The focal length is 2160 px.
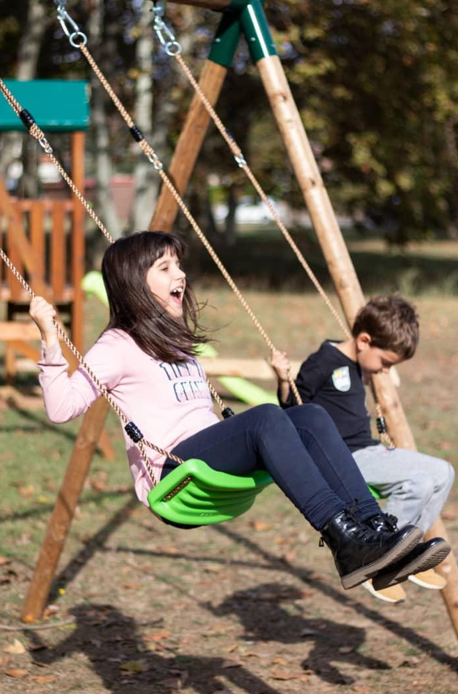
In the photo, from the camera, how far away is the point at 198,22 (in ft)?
113

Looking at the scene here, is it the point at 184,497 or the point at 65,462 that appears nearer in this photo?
the point at 184,497

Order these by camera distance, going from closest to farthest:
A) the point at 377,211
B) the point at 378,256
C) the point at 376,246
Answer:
the point at 377,211
the point at 378,256
the point at 376,246

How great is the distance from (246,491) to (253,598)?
4317 mm

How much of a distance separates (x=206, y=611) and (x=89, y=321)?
733 inches

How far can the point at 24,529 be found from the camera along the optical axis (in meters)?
13.0

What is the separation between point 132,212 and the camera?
40180 millimetres

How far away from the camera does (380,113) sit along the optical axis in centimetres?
3992

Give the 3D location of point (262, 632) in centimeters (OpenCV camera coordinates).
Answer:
(16, 134, 1009)

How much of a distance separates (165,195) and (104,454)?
7.12 m

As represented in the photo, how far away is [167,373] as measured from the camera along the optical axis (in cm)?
718

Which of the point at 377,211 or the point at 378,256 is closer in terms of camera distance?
the point at 377,211

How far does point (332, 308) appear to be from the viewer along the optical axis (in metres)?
8.62

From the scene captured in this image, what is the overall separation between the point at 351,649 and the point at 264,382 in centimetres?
1362

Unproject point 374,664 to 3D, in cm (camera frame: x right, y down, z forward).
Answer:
(63, 138, 935)

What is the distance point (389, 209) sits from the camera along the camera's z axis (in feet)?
141

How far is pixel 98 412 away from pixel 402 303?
2.17 meters

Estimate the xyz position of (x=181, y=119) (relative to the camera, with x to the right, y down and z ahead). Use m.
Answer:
(-0.88, -4.16, 39.54)

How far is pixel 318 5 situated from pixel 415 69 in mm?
3531

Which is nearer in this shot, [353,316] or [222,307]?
[353,316]

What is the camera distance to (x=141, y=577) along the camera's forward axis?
11.6 m

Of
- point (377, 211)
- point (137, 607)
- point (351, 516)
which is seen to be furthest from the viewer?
point (377, 211)

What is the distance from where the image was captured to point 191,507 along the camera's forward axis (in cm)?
670
